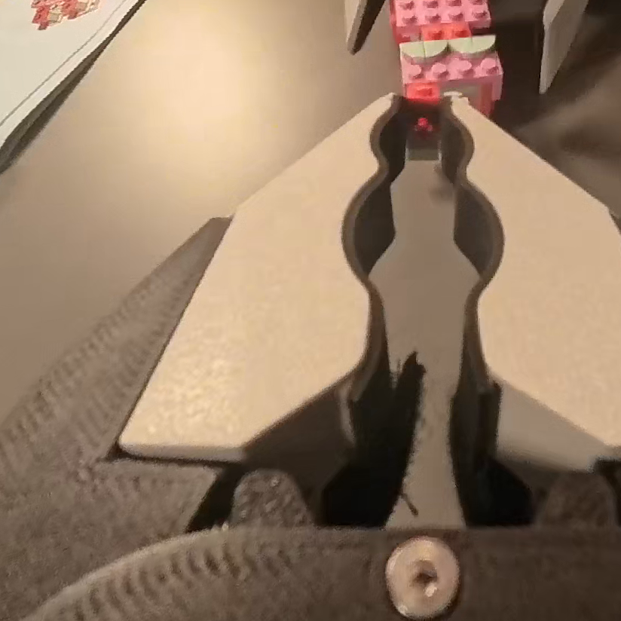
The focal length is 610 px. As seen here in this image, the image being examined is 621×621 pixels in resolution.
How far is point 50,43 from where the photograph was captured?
0.883 ft

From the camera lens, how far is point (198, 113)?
0.778 ft

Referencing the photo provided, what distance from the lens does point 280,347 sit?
8.0 cm

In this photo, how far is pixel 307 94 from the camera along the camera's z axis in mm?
232

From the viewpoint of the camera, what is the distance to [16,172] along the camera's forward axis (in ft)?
0.790

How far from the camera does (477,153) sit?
4.08 inches

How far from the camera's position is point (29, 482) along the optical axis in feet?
0.240

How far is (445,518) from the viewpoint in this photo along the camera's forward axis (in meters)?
0.163

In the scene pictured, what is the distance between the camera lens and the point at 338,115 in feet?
0.738
